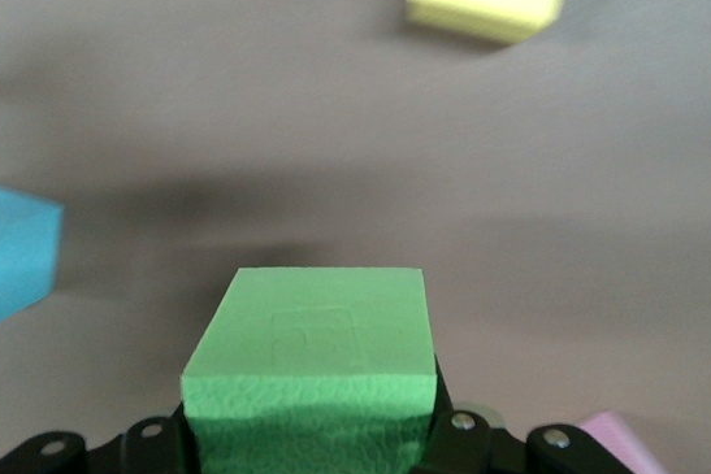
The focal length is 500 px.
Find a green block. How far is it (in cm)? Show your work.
Pixel: (310, 375)
Opposite edges: (182, 383), (436, 383)
Size in the image = 436 − 182 = 254 px
True size ≈ 5.6 cm
Depth = focal length × true size / size in the image = 500 × 5.6 / 254 = 11.0 cm
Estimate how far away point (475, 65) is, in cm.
27.6
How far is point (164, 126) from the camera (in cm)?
30.0
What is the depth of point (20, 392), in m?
0.34
